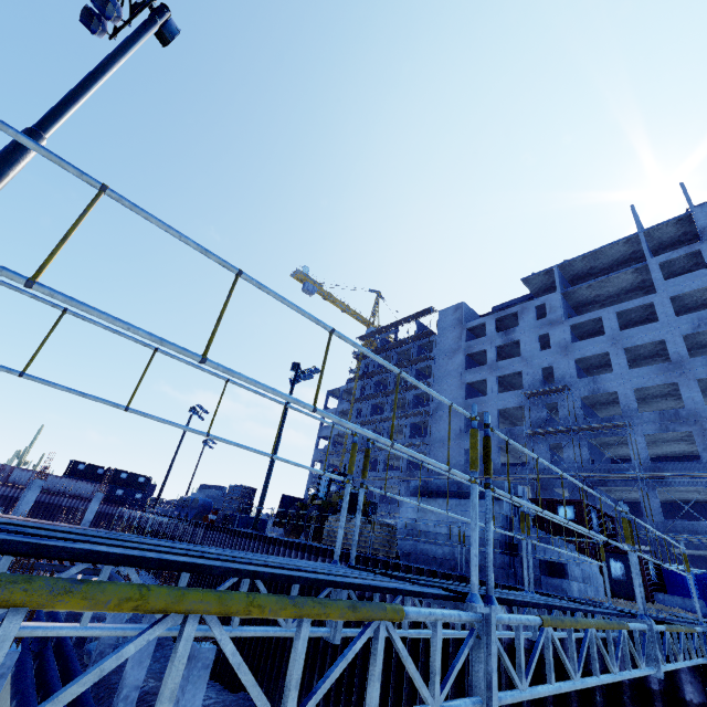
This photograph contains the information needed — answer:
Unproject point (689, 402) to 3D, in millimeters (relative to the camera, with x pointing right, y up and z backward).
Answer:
(25573, -3737, -26875)

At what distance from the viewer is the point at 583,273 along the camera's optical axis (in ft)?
135

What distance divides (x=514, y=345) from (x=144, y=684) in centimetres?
4190

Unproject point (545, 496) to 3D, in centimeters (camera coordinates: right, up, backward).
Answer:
(1694, -1265, -3125)

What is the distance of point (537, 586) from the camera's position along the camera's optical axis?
9375mm

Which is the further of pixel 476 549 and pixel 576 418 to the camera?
pixel 576 418

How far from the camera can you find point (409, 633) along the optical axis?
3.74m

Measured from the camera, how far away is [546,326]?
38.4 m

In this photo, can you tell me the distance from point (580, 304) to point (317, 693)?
154ft

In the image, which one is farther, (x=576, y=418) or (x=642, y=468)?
(x=576, y=418)

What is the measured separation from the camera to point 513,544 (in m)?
10.1

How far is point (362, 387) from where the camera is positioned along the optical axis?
6000 cm

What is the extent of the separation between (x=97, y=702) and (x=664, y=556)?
1325 inches

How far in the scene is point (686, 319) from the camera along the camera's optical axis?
2934 cm

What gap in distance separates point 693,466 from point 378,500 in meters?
30.7

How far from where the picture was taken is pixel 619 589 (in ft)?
63.6

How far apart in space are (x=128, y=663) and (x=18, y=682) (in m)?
3.78

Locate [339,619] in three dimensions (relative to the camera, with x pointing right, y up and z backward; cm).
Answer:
(-6, -123, -164)

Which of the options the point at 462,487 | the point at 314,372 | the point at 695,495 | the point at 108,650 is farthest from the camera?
the point at 695,495

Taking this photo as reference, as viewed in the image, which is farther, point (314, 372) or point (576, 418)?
point (576, 418)

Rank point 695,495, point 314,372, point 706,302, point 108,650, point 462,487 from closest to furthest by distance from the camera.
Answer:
point 462,487
point 108,650
point 314,372
point 695,495
point 706,302

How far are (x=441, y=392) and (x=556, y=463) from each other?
14.4 meters

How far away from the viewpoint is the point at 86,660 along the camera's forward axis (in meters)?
18.1
